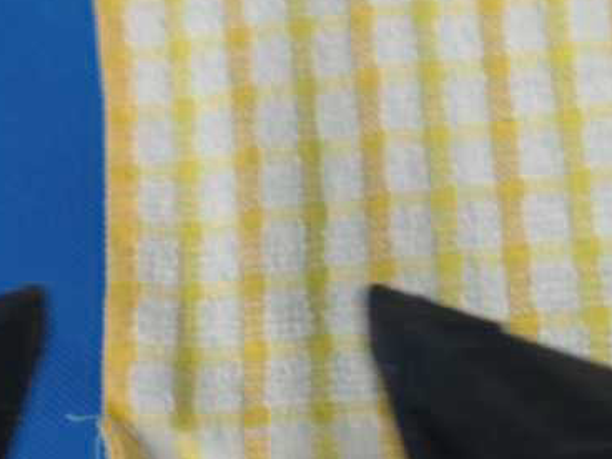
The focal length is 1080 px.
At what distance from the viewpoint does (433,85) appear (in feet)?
0.748

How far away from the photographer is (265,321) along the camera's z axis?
0.220 meters

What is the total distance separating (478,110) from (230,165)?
2.05 inches

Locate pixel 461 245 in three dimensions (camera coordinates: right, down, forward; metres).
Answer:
(0.031, 0.003, 0.220)

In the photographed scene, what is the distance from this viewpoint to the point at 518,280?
0.713 ft

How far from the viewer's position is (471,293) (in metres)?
0.218

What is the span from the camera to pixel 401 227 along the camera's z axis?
22.2 centimetres

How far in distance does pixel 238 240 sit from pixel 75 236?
0.116 ft

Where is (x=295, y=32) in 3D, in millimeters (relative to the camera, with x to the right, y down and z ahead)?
(-2, -42, 233)

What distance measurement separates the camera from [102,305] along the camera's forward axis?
224 mm

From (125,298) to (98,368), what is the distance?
16 millimetres

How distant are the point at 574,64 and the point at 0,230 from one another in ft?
0.410

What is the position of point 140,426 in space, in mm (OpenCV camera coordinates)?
(-33, 40, 216)

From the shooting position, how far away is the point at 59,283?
0.226 metres

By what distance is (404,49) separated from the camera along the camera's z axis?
0.231 metres

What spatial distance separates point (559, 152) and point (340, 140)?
4.4cm

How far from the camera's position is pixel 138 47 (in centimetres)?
23.5

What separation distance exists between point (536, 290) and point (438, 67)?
0.165 feet
